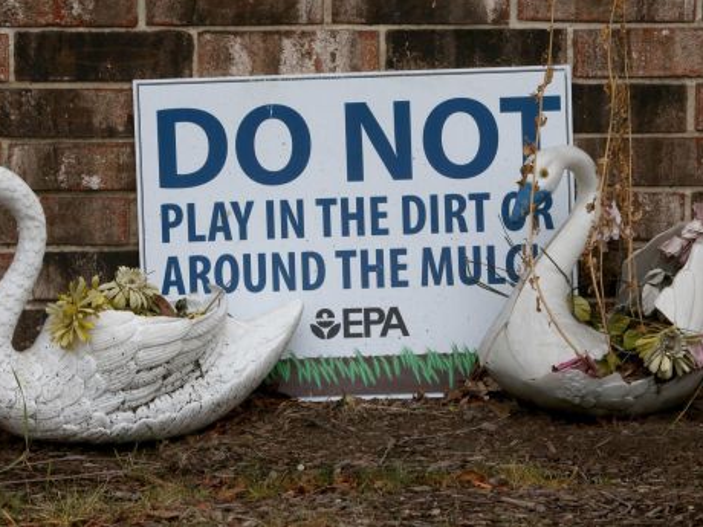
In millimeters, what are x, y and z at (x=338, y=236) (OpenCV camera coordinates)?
(-47, -99, 5066)

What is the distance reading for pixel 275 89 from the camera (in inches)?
199

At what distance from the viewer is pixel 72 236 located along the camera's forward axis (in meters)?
5.08

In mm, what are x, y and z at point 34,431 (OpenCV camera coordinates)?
(-985, 522, 4377)

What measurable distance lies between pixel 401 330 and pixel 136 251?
100 cm

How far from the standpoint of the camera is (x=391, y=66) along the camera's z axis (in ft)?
16.6

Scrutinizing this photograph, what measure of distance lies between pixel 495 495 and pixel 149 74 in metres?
2.07

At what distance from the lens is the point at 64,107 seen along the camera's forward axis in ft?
16.5

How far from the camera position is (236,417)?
486cm

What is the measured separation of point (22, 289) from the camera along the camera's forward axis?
4458mm

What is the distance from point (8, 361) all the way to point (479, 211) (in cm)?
176

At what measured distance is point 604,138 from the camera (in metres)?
5.09

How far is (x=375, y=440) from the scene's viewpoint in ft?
14.9

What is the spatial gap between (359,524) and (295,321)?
52.8 inches

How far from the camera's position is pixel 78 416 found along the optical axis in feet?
14.3

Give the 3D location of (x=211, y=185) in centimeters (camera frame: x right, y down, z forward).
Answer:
(-50, -28, 505)

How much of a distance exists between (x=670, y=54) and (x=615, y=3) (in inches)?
13.1

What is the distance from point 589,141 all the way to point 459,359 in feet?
3.01
